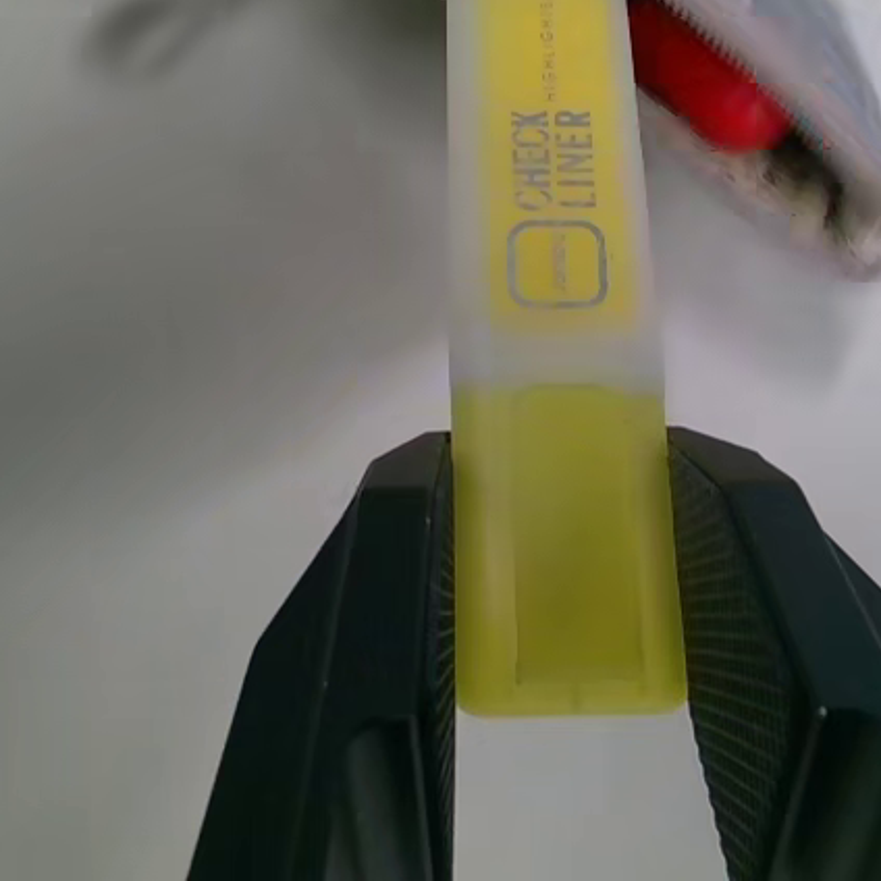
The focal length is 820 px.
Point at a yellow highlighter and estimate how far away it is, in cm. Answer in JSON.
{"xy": [553, 196], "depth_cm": 10.1}
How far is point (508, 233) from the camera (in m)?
0.099
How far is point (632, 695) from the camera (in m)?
0.082
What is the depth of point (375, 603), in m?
0.066
